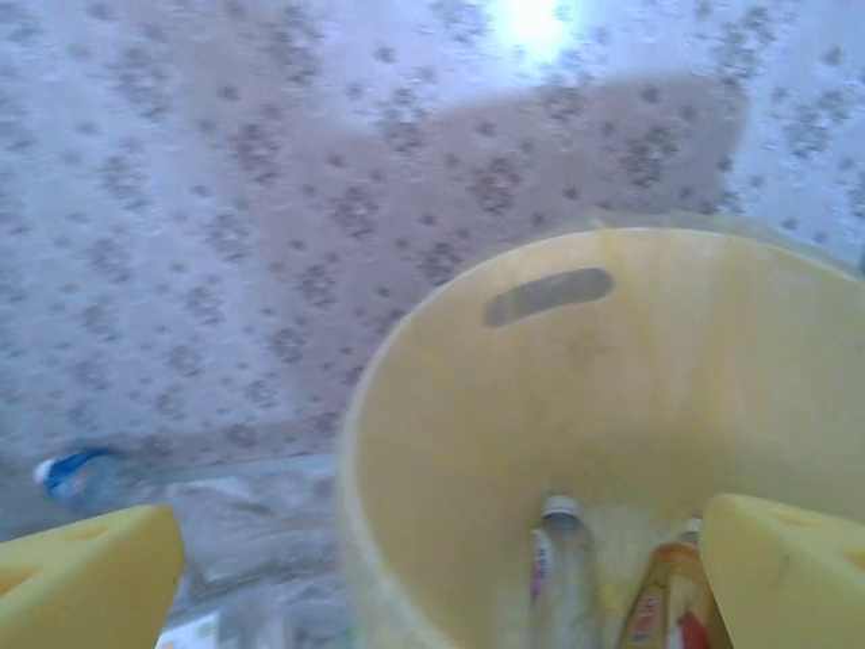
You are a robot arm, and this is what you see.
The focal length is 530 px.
**Question:** On a round trip from its current spot to the white cap near (560, 506) and back, does the gripper's outbound leg head left in the camera view?
[a] no [b] yes
**Answer:** a

**Question:** Seen from the wrist camera, if a straight sideways move brings the gripper against the orange-and-red-labelled bottle near (660, 610), which side of the orange-and-red-labelled bottle near (660, 610), right or left, gets touched?
[a] right [b] left
**Answer:** b

